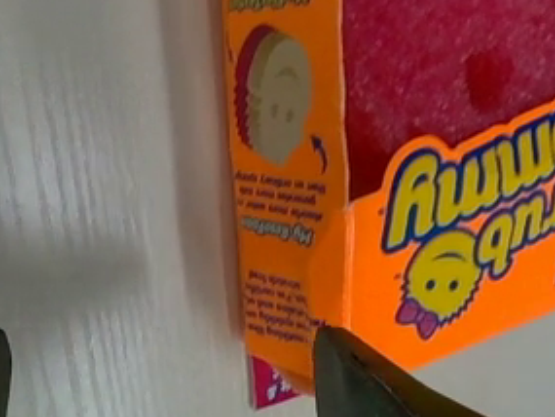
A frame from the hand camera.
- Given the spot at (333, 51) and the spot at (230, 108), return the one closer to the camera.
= spot at (333, 51)
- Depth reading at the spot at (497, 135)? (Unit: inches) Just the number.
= 7.1
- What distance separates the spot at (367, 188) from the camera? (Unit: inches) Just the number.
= 6.3
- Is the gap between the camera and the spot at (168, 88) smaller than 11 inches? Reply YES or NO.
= YES
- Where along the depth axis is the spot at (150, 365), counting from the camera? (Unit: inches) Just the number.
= 7.0
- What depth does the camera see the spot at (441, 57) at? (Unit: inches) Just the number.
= 6.6
